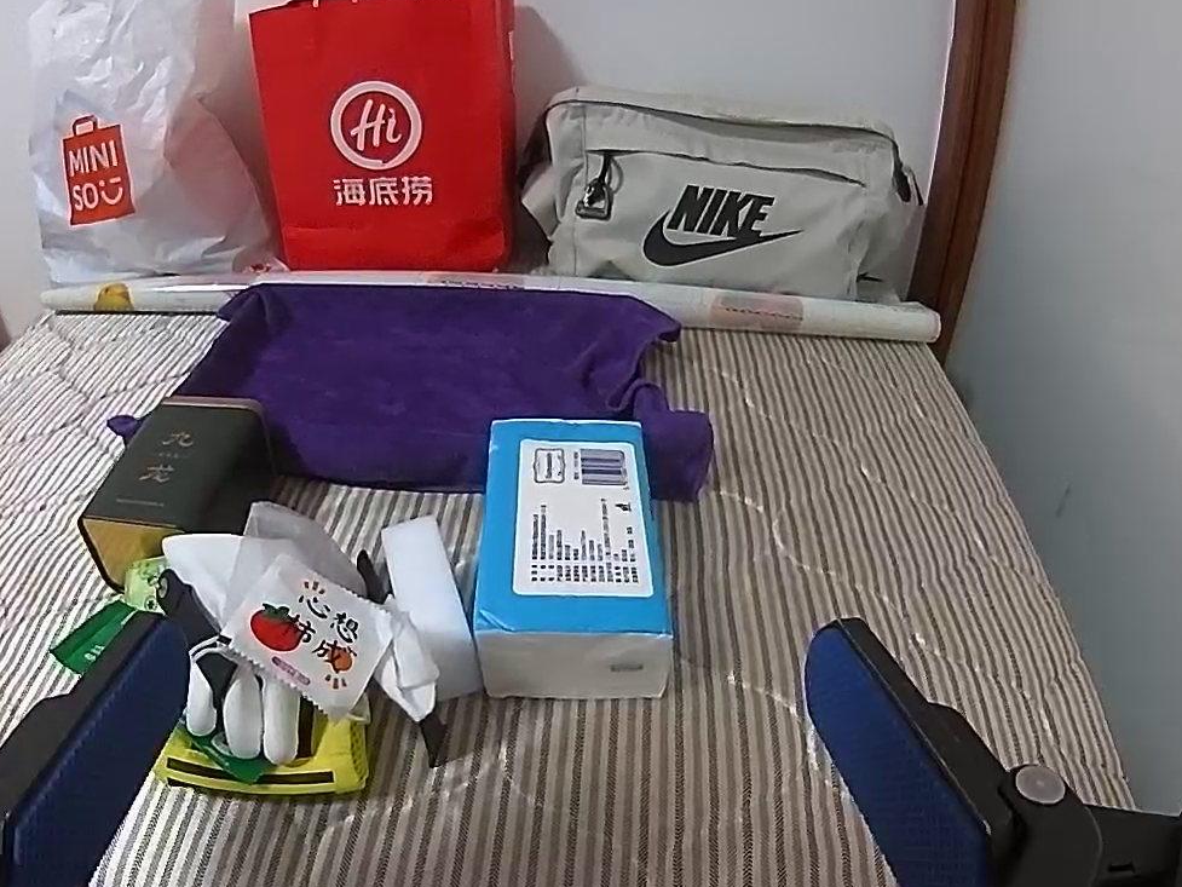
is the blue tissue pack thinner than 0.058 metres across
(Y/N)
N
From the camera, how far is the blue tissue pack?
approximately 0.327 metres
